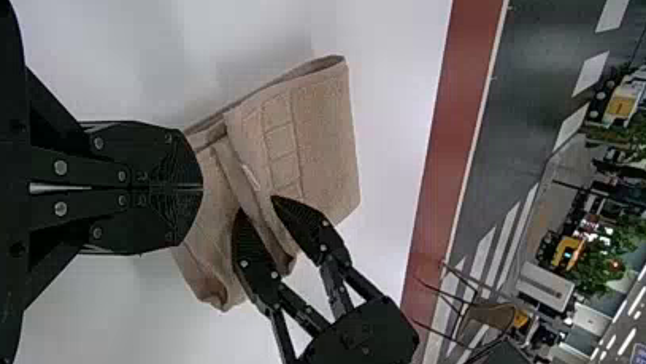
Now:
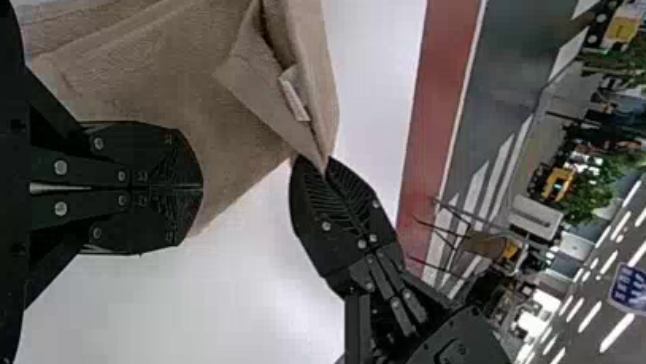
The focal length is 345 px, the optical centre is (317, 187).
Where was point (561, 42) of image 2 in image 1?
[563, 115]
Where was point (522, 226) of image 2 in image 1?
[532, 295]
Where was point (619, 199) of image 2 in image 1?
[634, 272]
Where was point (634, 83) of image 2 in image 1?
[638, 157]
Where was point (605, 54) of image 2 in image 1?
[607, 128]
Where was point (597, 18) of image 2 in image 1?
[597, 95]
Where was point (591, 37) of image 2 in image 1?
[592, 112]
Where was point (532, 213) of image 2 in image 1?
[542, 282]
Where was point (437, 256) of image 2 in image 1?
[443, 322]
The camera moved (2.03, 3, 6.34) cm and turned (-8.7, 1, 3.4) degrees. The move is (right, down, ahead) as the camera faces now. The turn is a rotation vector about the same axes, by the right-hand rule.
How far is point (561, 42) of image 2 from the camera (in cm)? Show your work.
Match in image 1: (563, 115)
Lens distortion: small
With the camera's turn undone = (563, 115) rotated by (8.7, -1, -3.4) degrees = (559, 44)
Disparity in x = 559 - 561 = -2 px, too small to triangulate
Estimated depth ≈ 516.1 cm
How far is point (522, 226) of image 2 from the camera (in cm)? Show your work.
Match in image 1: (532, 295)
Lens distortion: small
With the camera's turn undone = (532, 295) rotated by (8.7, -1, -3.4) degrees = (521, 227)
Disparity in x = 521 - 522 = -1 px, too small to triangulate
Estimated depth ≈ 668.4 cm
